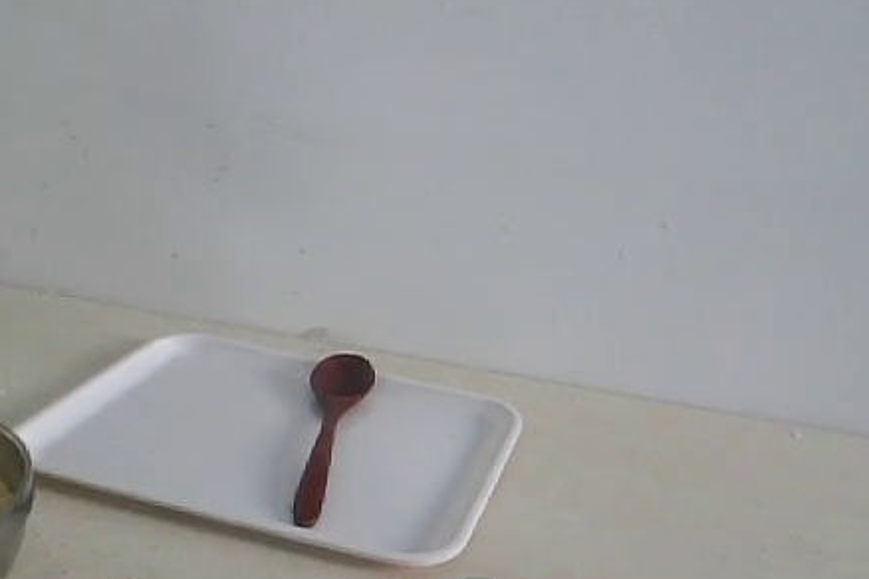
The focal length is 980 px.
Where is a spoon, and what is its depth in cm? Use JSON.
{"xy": [344, 379], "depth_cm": 64.7}
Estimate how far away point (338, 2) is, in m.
0.62
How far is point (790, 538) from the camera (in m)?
0.55
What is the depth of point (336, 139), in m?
0.66
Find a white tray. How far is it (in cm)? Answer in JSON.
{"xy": [203, 423], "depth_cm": 59.6}
